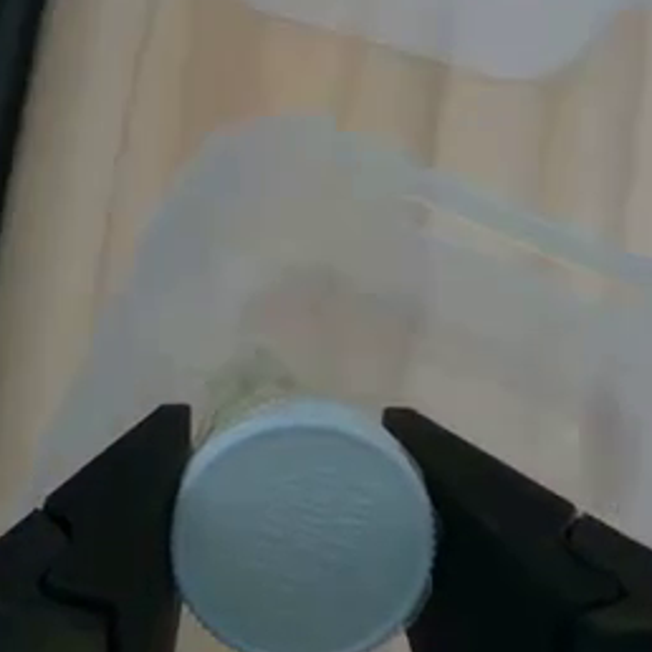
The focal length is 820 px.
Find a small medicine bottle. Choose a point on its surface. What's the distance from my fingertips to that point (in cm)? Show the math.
Where the fingertips would meet: pixel (297, 455), depth ≈ 11.0 cm
Small medicine bottle: pixel (301, 534), depth ≈ 8.0 cm
Ahead = object depth - fingertip depth = 8.0 - 11.0 = -3.0 cm
Right of the fingertips ≈ -0.2 cm
Down from the fingertips ≈ 0.3 cm
Total distance = √(ahead² + right² + down²) = √((-3.0)² + (-0.2)² + 0.3²) = 3.0 cm
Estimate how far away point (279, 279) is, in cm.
24.0
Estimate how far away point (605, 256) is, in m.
0.228
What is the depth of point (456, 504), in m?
0.078
